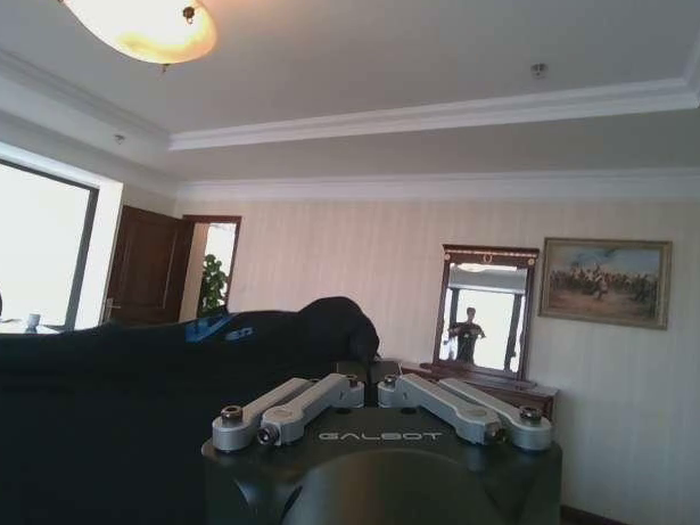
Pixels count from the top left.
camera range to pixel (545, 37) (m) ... 2.10
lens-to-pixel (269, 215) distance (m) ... 4.72
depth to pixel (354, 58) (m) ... 2.49
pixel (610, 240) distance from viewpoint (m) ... 3.22
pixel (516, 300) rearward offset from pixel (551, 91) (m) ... 0.87
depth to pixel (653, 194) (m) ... 3.15
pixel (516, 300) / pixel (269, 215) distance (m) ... 2.61
